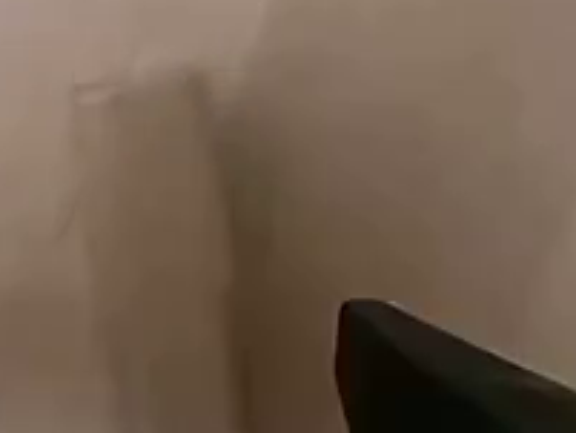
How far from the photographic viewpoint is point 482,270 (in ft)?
0.438

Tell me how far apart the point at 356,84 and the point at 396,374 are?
0.140 ft

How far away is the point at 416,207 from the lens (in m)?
0.129

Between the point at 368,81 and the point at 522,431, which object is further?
the point at 368,81

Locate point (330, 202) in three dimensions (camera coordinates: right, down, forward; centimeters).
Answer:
(0.5, -0.2, 12.6)

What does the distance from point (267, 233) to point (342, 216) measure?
0.40 inches

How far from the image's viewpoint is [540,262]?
13.6 cm

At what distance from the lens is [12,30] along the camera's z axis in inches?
4.37

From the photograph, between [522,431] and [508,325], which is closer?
[522,431]

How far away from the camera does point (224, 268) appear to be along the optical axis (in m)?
0.124

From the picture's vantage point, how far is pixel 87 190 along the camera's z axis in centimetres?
11.7

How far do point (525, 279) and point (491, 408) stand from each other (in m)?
0.055

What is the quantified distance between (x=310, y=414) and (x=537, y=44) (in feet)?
0.188

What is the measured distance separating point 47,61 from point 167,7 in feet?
0.055

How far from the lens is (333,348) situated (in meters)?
0.130

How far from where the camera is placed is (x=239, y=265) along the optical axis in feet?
0.408

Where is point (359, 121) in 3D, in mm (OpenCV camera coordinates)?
(9, -12, 125)

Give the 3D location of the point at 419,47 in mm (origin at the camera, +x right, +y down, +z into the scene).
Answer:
(16, -22, 126)

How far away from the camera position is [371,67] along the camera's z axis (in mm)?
124
